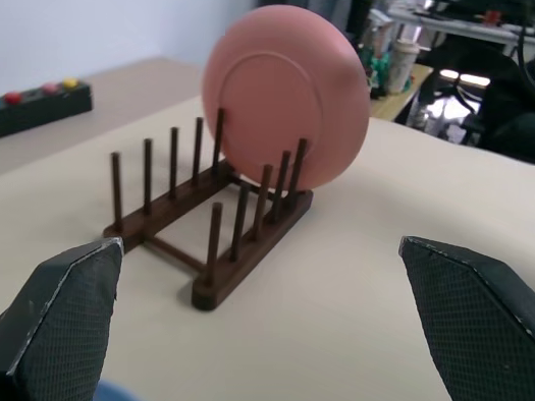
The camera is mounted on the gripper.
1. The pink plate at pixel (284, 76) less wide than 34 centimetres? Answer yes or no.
Yes.
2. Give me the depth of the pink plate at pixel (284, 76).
37.8 centimetres.
